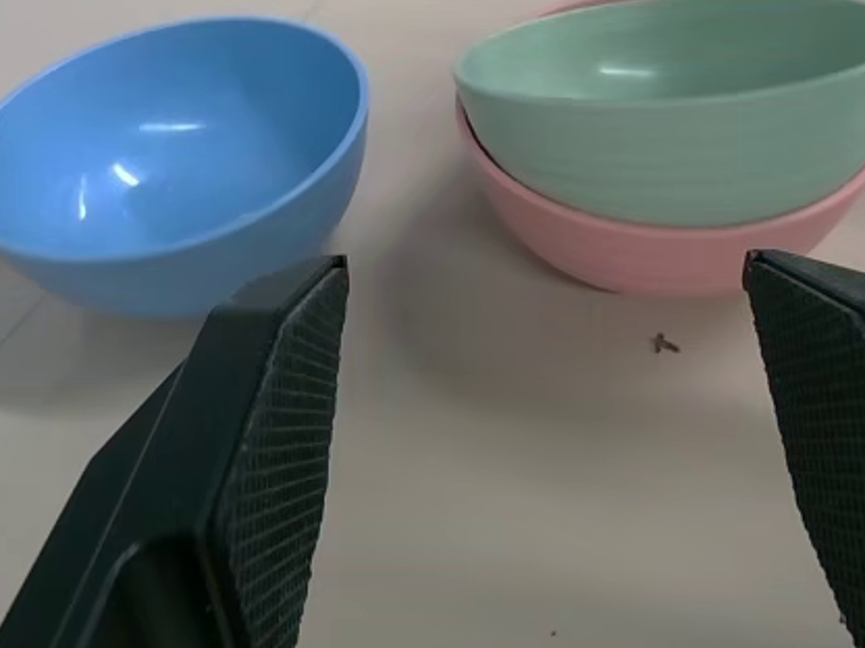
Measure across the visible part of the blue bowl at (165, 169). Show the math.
Actual size ≈ 12.3 cm
Opposite edges: (5, 255), (362, 66)
Apparent size = √((362 − 5)² + (255 − 66)²) = 404 px
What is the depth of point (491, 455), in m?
0.23
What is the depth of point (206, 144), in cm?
33.5
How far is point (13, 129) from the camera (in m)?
0.29
